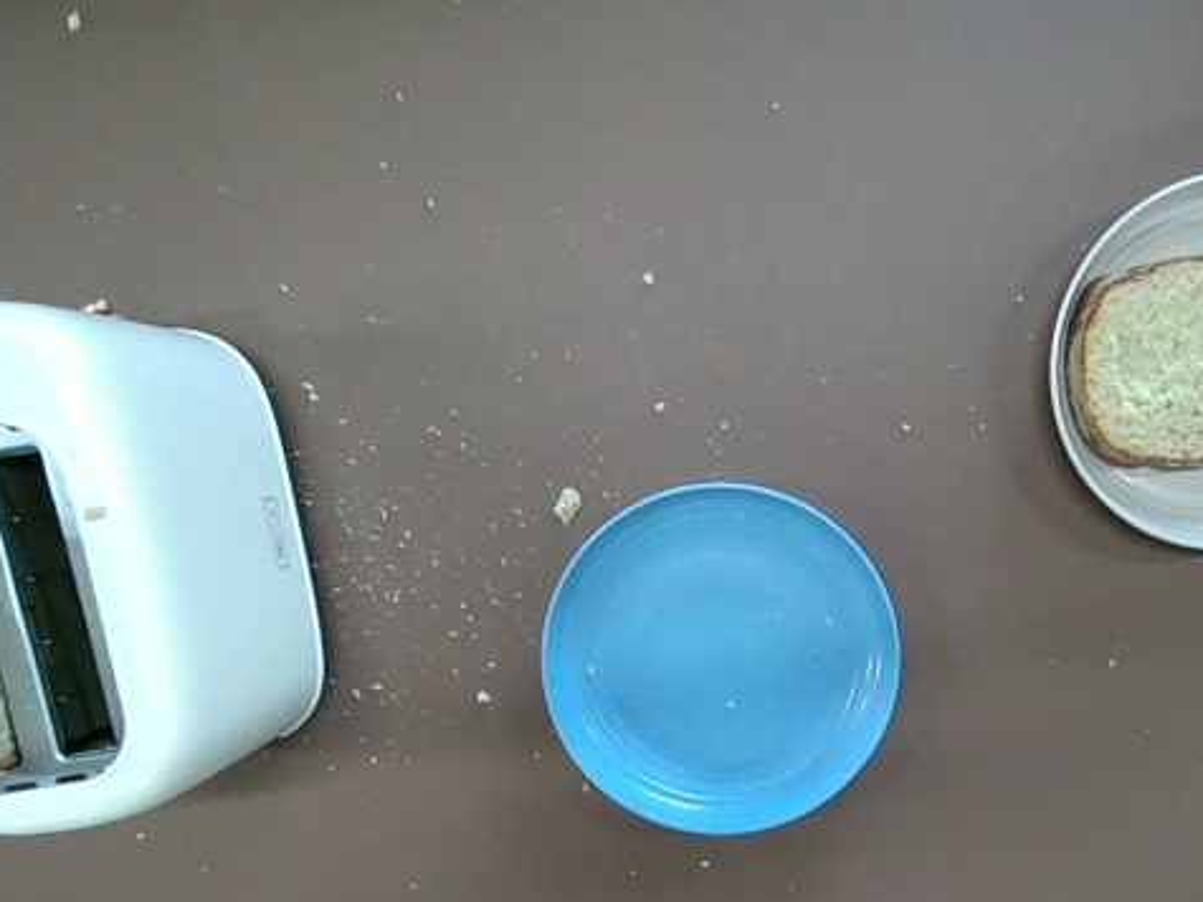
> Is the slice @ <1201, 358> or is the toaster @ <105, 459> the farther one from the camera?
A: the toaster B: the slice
B: the slice
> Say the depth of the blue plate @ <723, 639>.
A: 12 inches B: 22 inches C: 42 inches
B: 22 inches
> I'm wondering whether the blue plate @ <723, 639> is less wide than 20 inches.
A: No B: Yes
B: Yes
